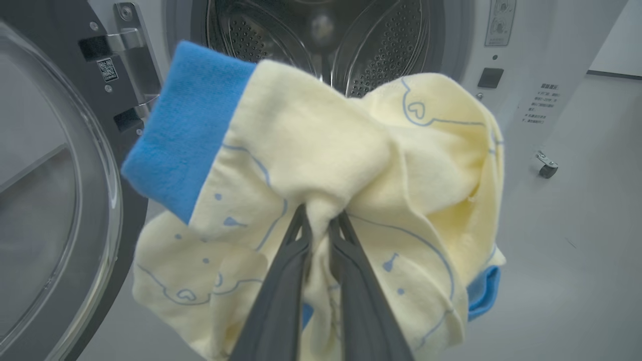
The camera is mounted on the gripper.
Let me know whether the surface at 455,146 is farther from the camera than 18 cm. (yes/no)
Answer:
No
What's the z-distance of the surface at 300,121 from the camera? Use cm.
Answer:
Looks like 9.3 cm.
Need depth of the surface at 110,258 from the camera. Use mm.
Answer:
Roughly 194 mm.
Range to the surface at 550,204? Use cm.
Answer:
80.5 cm from the camera.
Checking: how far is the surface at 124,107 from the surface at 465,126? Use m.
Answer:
Looks like 0.309 m.
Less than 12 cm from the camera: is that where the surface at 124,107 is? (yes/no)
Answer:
No
